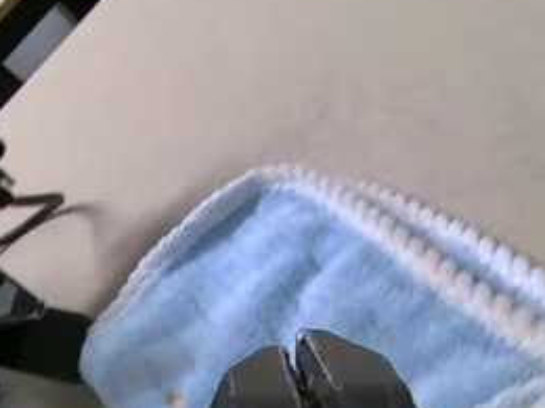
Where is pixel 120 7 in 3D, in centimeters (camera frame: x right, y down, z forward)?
(-11.0, -14.1, 61.3)

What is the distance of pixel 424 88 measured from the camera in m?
0.30

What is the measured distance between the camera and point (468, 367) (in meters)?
0.19

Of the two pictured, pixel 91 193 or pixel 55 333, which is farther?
pixel 91 193

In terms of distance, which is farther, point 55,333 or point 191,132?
point 191,132

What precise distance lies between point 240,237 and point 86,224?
160 millimetres

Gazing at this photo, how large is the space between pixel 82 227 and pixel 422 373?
10.14 inches

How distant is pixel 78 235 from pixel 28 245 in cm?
5.0

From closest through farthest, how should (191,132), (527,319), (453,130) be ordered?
(527,319), (453,130), (191,132)

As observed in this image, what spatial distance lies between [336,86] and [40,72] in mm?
369

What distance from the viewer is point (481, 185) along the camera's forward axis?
0.825 ft

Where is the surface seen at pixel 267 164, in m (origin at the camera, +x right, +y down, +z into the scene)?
(-0.002, -0.016, 0.344)

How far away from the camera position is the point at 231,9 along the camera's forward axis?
463mm

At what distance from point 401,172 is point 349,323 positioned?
7.4cm

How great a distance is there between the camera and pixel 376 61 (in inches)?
13.19

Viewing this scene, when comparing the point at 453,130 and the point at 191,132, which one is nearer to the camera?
the point at 453,130

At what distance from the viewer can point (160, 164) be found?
405mm

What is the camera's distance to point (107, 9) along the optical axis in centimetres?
63.0

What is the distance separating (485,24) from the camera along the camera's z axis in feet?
0.99

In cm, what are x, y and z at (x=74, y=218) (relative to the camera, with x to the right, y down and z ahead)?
(-10.3, 0.8, 42.9)

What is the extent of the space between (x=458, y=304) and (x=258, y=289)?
0.07 m

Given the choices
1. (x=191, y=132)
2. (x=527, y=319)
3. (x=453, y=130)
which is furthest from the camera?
(x=191, y=132)

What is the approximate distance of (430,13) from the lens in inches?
13.02
